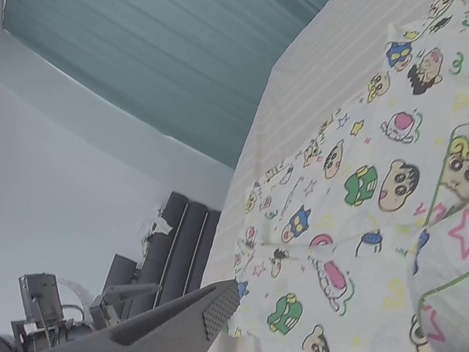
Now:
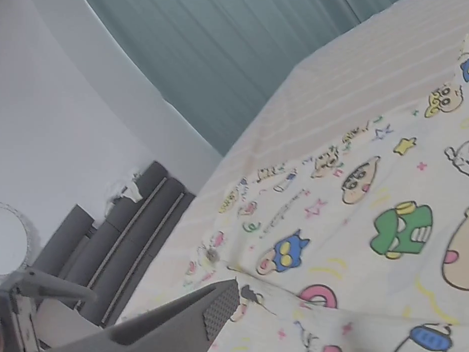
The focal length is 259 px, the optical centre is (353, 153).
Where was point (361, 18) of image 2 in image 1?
[319, 5]
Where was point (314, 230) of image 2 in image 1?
[311, 202]
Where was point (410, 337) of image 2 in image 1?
[362, 240]
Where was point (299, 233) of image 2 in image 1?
[303, 207]
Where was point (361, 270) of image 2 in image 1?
[342, 217]
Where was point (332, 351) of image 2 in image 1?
[330, 265]
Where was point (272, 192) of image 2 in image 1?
[279, 185]
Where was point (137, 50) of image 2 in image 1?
[123, 97]
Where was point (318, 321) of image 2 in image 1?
[320, 253]
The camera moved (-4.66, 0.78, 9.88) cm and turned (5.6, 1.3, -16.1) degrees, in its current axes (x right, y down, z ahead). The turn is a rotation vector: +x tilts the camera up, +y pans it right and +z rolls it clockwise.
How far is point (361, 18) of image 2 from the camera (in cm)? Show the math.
Same point in image 1: (319, 5)
Lens distortion: too large to triangulate
Depth by eye ~ 137.1 cm
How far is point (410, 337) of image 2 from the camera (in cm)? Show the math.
Same point in image 1: (362, 240)
Lens distortion: too large to triangulate
Depth by eye ~ 10.2 cm
